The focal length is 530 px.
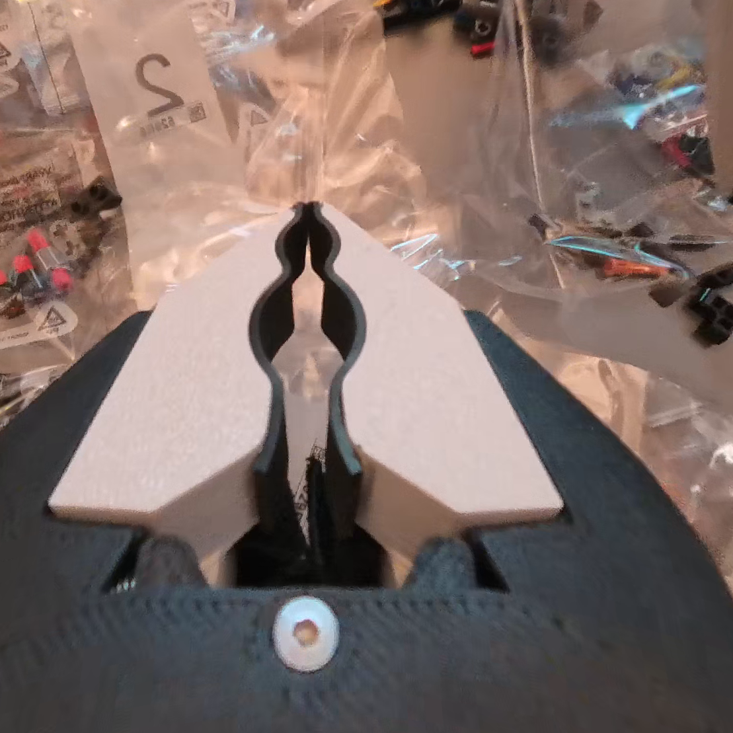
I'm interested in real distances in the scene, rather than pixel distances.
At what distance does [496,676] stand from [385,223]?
0.173 metres

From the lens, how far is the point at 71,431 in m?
0.072

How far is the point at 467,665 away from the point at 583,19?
0.289m

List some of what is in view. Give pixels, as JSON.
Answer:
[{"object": "crumpled clear plastic bag", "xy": [352, 110]}]

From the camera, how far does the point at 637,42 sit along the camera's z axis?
24.7 centimetres

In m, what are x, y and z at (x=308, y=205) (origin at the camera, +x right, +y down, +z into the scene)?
(-0.015, -0.040, 0.125)

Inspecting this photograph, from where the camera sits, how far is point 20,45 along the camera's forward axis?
0.170 metres

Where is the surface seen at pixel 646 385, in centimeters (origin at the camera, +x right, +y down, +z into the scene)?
(10.0, 0.3, 21.1)

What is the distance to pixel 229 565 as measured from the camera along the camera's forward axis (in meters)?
0.162

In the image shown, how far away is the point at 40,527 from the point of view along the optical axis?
0.206 feet

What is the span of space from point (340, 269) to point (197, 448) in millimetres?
47

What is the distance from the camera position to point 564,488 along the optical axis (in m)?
0.073

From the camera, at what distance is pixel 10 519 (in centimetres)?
6.3

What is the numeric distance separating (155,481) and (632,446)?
0.179 metres

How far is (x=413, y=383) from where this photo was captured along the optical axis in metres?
0.084
